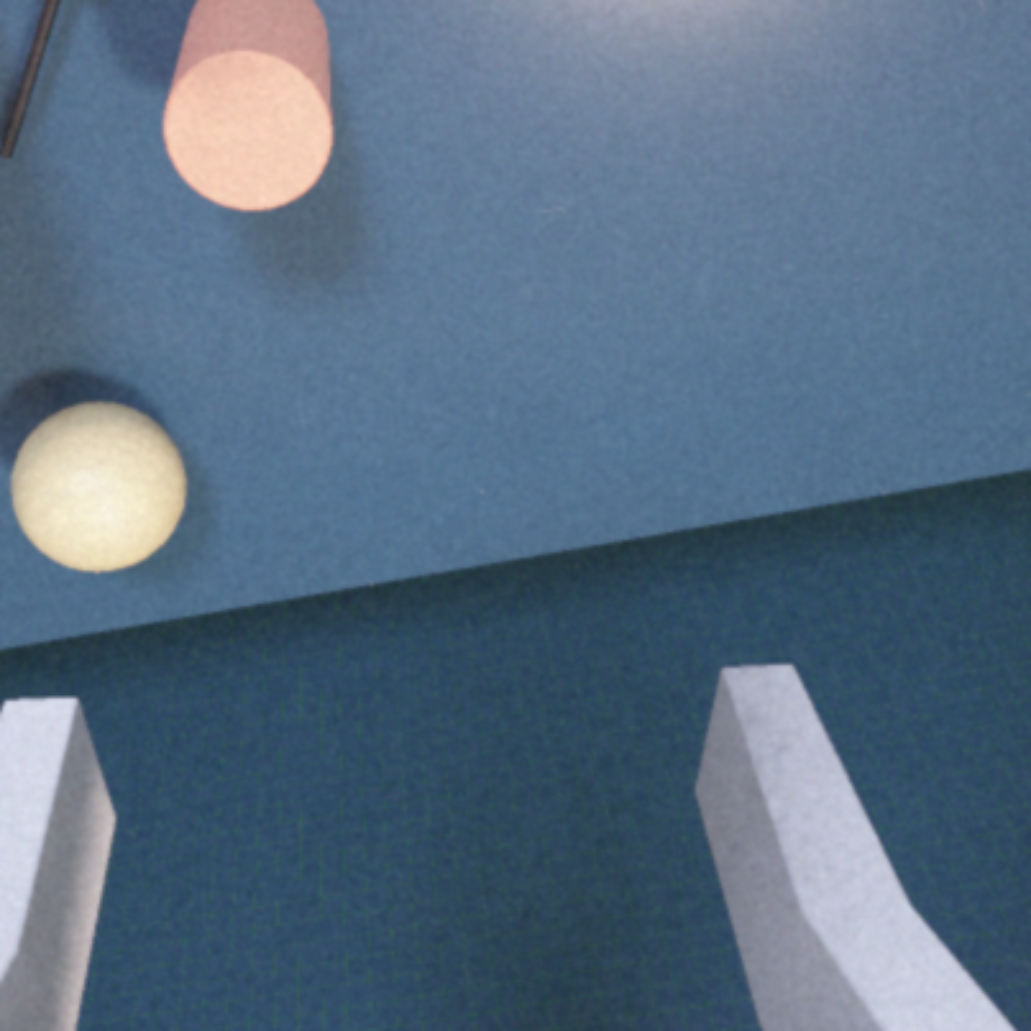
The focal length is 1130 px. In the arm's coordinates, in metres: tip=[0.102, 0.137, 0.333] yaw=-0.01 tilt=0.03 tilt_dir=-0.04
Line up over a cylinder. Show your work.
Cylinder: at (251, 93)
Where the gripper would land: (347, 25)
Error right in the image ≈ -0.024 m
Error up in the image ≈ 0.006 m (measured in the arm's xy plane; from this camera angle, the point appears below the landing spot)
Image right, in the arm's axes = (cos(yaw), sin(yaw)) = (cos(-0.01), sin(-0.01)) = (1.000, -0.010)
Image up, in the arm's axes = (-sin(yaw), cos(yaw)) = (0.010, 1.000)
Move = error right * image right + error up * image up = -0.024 * (1.000, -0.010) + 0.006 * (0.010, 1.000) = (-0.024, 0.006) m
Target = tip + move = (0.102, 0.137) + (-0.024, 0.006) = (0.078, 0.143) m
Length of the move = sqrt((-0.024)^2 + 0.006^2) = 0.025 m
Already lined up (within 0.02 m)? 0.025 >= 0.02, so no
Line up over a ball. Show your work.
Ball: at (98, 487)
Where the gripper would land: (347, 25)
Error right in the image ≈ -0.087 m
Error up in the image ≈ -0.123 m
Image right, in the arm's axes = (cos(yaw), sin(yaw)) = (cos(-0.01), sin(-0.01)) = (1.000, -0.010)
Image up, in the arm's axes = (-sin(yaw), cos(yaw)) = (0.010, 1.000)
Move = error right * image right + error up * image up = -0.087 * (1.000, -0.010) + (-0.123) * (0.010, 1.000) = (-0.088, -0.122) m
Target = tip + move = (0.102, 0.137) + (-0.088, -0.122) = (0.014, 0.015) m
Length of the move = sqrt((-0.088)^2 + (-0.122)^2) = 0.150 m
Already lined up (within 0.02 m)? 0.150 >= 0.02, so no
